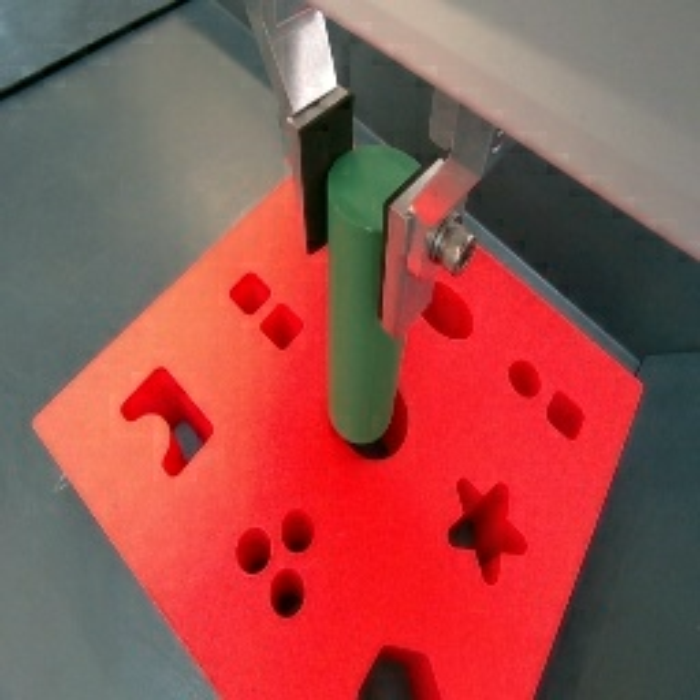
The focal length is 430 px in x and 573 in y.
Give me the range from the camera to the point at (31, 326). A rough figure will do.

11 in

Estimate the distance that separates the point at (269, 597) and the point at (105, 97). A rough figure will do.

14 in

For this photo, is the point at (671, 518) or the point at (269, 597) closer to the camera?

the point at (269, 597)

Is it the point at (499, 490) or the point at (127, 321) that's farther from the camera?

the point at (127, 321)

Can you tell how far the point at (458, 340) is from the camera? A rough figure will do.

10 in

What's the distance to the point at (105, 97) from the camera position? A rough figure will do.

15 in

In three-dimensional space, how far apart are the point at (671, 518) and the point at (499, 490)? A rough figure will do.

4 in

